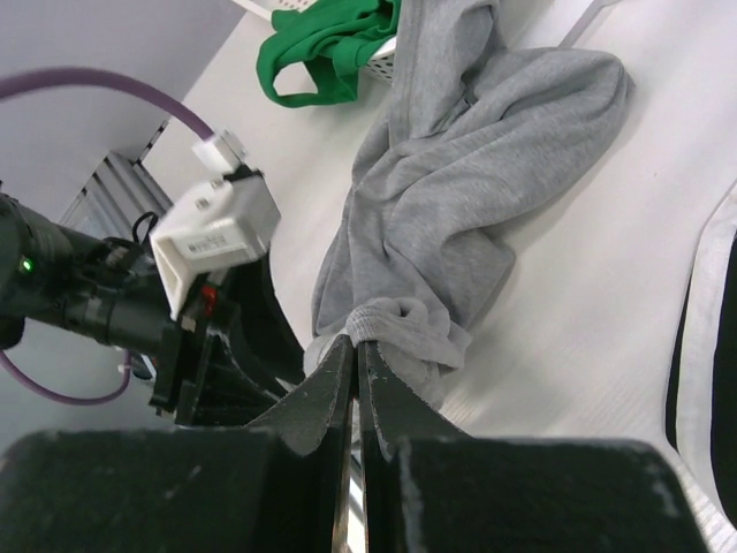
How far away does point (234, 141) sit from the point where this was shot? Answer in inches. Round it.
9 inches

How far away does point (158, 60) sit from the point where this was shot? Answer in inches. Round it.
25 inches

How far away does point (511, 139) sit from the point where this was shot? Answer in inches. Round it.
13 inches

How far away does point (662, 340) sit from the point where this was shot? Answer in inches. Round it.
12 inches

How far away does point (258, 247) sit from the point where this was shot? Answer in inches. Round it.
8 inches

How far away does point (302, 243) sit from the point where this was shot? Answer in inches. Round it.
19 inches

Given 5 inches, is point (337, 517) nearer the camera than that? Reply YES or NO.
YES

